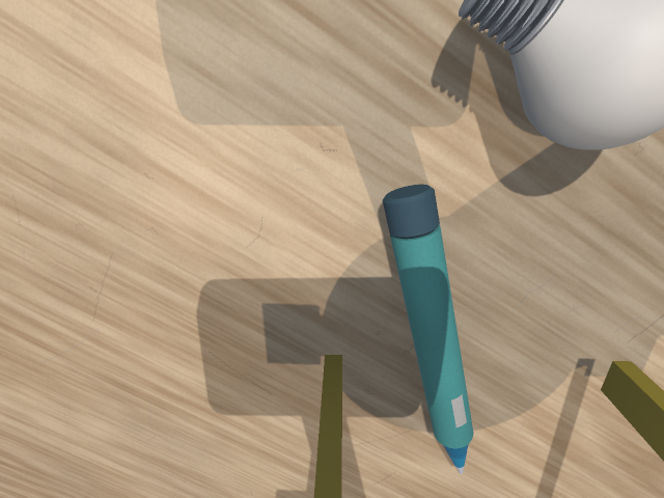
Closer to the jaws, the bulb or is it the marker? marker
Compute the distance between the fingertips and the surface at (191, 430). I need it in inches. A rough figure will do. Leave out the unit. 4
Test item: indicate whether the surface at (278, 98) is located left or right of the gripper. left
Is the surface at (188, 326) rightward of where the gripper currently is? no
